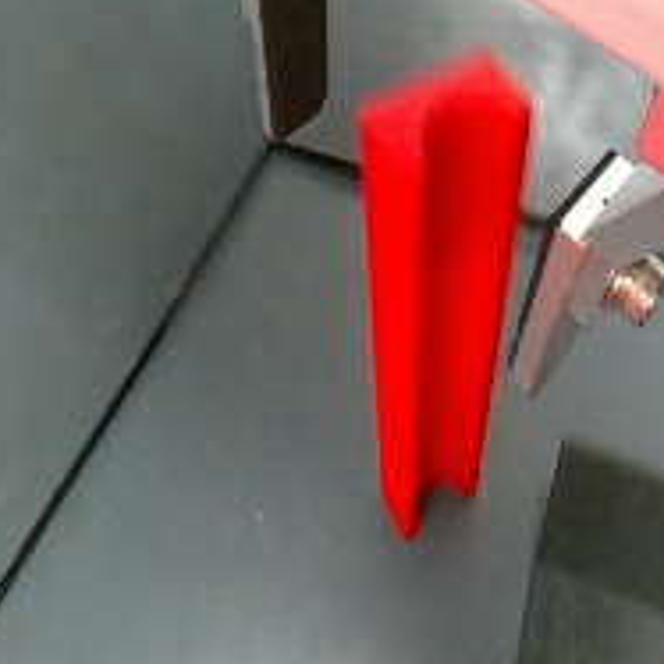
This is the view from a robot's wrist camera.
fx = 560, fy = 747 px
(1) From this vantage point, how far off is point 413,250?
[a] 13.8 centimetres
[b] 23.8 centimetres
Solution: a
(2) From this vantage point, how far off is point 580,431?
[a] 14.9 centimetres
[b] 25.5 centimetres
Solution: b
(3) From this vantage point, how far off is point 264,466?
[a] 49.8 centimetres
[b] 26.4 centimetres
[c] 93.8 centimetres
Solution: b
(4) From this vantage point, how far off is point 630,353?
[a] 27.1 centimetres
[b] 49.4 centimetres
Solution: a
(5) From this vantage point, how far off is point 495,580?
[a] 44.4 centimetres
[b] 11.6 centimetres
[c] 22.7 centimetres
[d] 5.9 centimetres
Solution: c
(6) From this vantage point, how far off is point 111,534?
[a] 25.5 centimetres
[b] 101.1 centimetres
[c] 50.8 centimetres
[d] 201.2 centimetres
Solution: a
